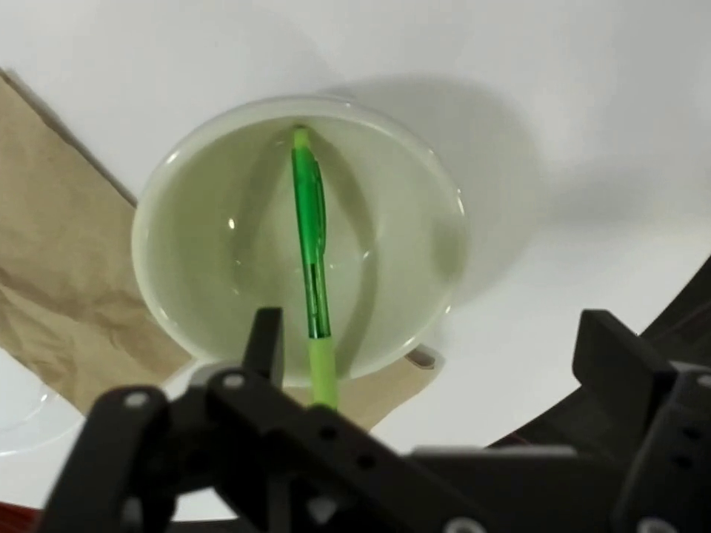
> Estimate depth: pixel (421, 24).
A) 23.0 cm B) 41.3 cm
A)
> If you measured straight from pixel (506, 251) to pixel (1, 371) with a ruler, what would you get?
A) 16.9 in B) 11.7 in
B)
